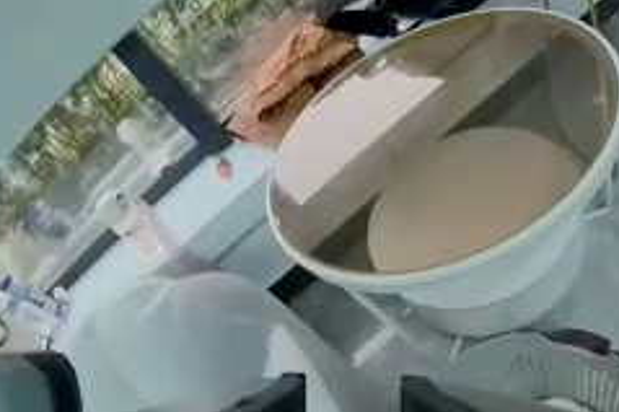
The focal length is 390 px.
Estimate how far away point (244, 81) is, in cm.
117.8
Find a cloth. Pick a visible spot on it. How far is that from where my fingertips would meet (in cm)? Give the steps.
Where the fingertips would meet: pixel (322, 369), depth ~ 10.7 cm
Cloth: pixel (312, 58), depth ~ 88.7 cm
Ahead = object depth - fingertip depth = 88.7 - 10.7 = 78.0 cm
Right of the fingertips ~ -7.5 cm
Down from the fingertips ~ -35.5 cm
Straight-line distance = sqrt(ahead**2 + right**2 + down**2) = sqrt(78.0**2 + (-7.5)**2 + (-35.5)**2) = 86.0 cm
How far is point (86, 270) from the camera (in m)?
1.085
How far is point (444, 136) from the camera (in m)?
0.943
